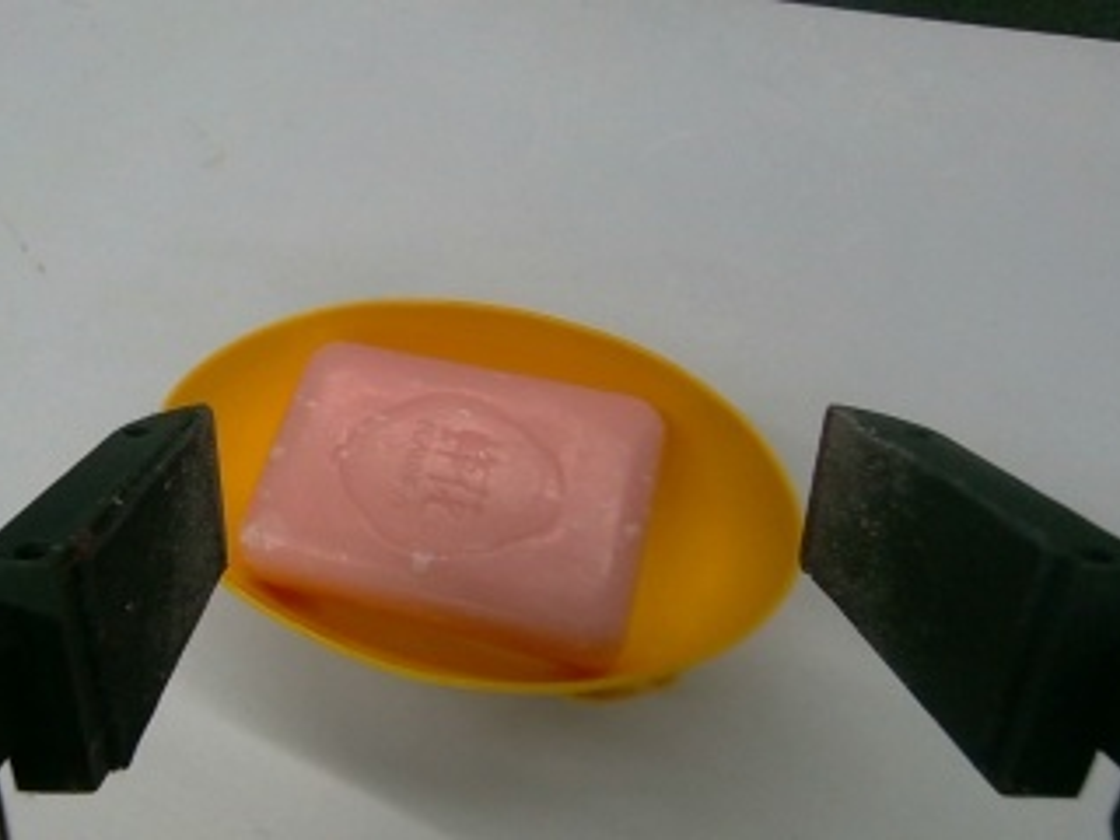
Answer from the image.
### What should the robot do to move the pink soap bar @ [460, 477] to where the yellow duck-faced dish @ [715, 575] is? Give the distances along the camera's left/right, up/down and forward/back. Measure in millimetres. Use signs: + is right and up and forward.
(+48, -18, -2)

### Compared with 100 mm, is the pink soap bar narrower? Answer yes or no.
yes

